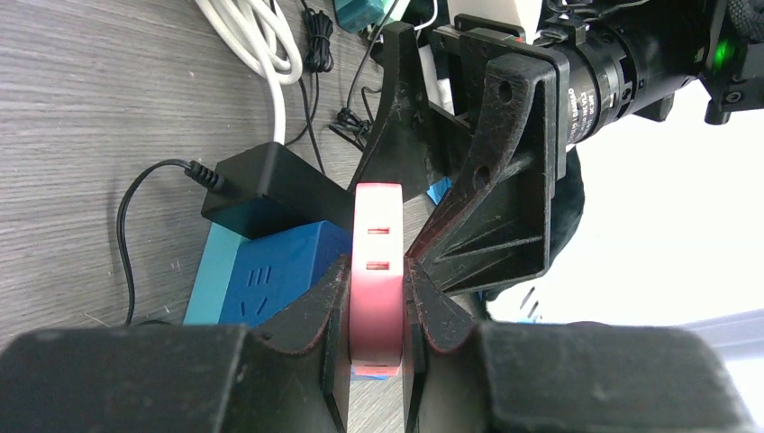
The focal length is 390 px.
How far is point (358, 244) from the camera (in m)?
0.124
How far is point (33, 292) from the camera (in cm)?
15.3
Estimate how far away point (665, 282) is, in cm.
64.7
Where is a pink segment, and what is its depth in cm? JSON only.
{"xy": [377, 244], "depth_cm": 12.3}
